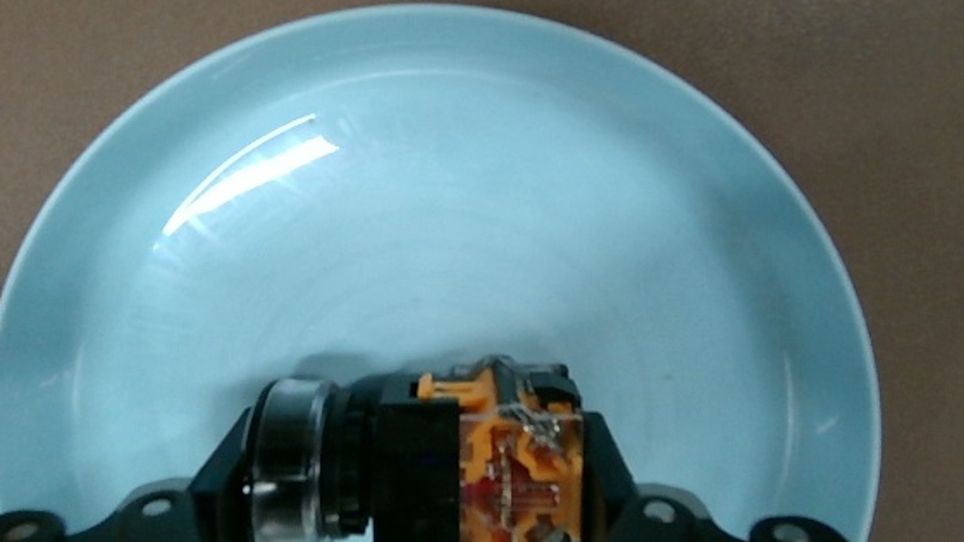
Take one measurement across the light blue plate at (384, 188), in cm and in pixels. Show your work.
Real size ≈ 16.6 cm
Edge pixels: (15, 261), (847, 279)
Size in the image = √((847 - 15)² + (279 - 261)²) = 832 px
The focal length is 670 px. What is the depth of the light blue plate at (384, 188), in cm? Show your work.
Depth = focal length × real size / size in the image = 670 × 16.6 / 832 = 13.4 cm
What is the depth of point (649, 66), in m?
0.129
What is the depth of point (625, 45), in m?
0.144
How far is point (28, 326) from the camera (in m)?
0.134
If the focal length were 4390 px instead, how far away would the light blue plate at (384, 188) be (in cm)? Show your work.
Depth = focal length × real size / size in the image = 4390 × 16.6 / 832 = 87.6 cm
